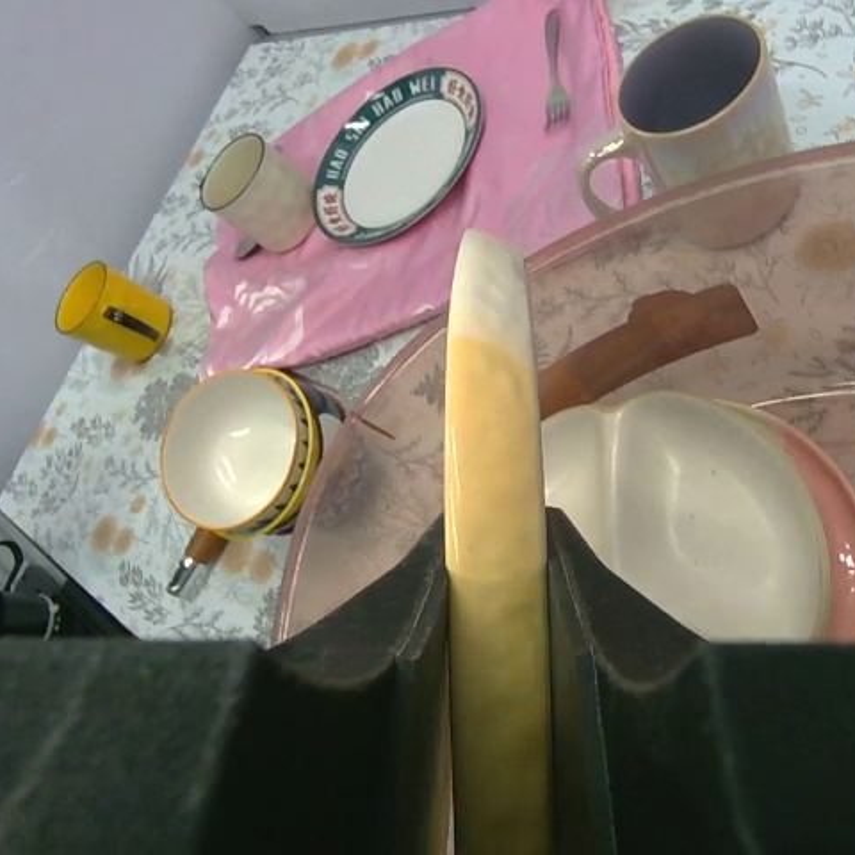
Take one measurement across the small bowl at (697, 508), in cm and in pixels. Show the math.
Actual size ≈ 16.8 cm
Opposite edges: (569, 410), (829, 610)
Size in the image = √((829 − 569)² + (610 − 410)²) = 328 px
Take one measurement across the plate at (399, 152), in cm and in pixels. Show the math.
Actual size ≈ 19.9 cm
Opposite edges: (322, 232), (472, 82)
Size in the image = √((472 − 322)² + (232 − 82)²) = 212 px
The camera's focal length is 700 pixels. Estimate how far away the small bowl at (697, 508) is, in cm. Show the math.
Distance from the camera = focal length × actual size ÷ size in the image = 700 × 16.8 ÷ 328 = 35.9 cm
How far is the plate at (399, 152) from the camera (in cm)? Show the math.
Distance from the camera = focal length × actual size ÷ size in the image = 700 × 19.9 ÷ 212 = 65.7 cm
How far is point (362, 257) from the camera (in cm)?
64.3
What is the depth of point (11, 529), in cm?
82.5
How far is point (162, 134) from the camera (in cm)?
94.4
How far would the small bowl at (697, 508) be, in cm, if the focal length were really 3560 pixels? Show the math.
Distance from the camera = focal length × actual size ÷ size in the image = 3560 × 16.8 ÷ 328 = 182.3 cm
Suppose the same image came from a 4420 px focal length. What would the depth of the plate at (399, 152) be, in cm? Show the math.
Distance from the camera = focal length × actual size ÷ size in the image = 4420 × 19.9 ÷ 212 = 414.9 cm
